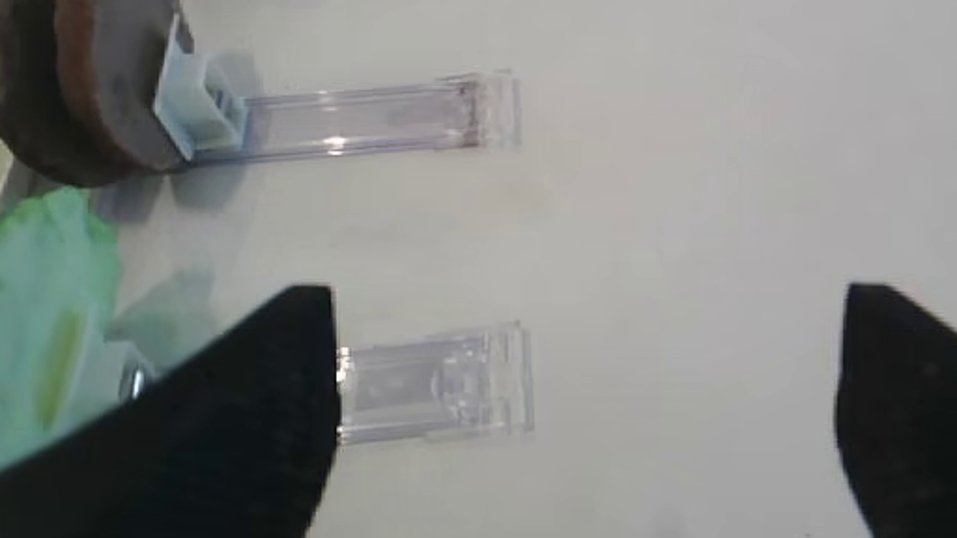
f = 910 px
Query: how much further forward from the gripper tips to the patties @ x=99, y=71
Tell me briefly.
Result: Roughly 8.0 inches ahead of the tips.
Query: Determine the left-right offset of the patties @ x=99, y=71 from the fingertips. Tell me briefly.
Result: Should be 6.6 inches to the left.
